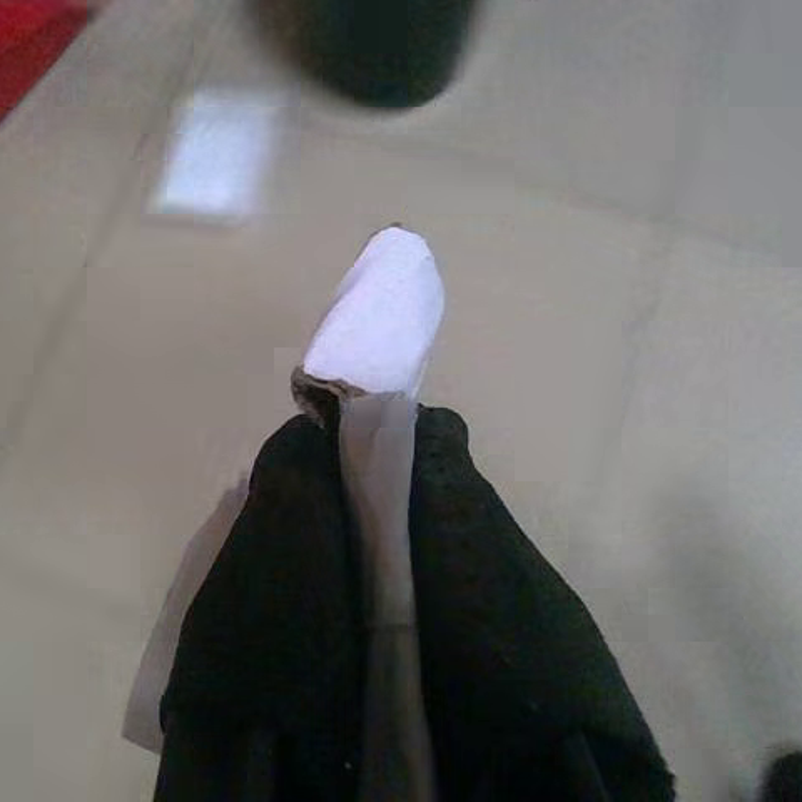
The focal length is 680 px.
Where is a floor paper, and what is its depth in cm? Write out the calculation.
Pixel: (216, 154)
Opposite edges: (169, 142), (269, 169)
Apparent size = √((269 - 169)² + (169 - 142)²) = 104 px
True size ≈ 11.9 cm
Depth = focal length · true size / apparent size = 680 · 11.9 / 104 = 77.8 cm
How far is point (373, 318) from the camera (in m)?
0.09
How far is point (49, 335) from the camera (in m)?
0.73
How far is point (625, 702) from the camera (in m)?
0.06
